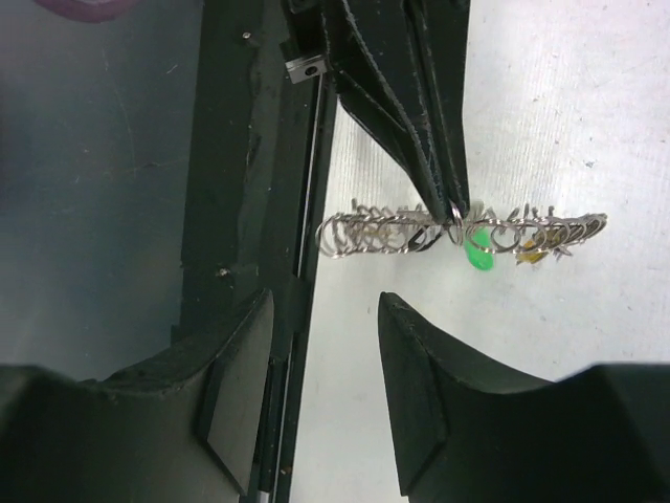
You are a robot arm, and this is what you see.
Does the spot at pixel (265, 177) sit beyond the 60 centimetres mark from the camera? Reply YES or NO.
NO

What is the depth value of the spot at pixel (313, 460)?
41.8 centimetres

Measure the straight-line distance from the spot at pixel (265, 177) to the spot at pixel (313, 460).
29.2 centimetres

What's the camera's distance to the spot at pixel (178, 148)?
44.7 centimetres

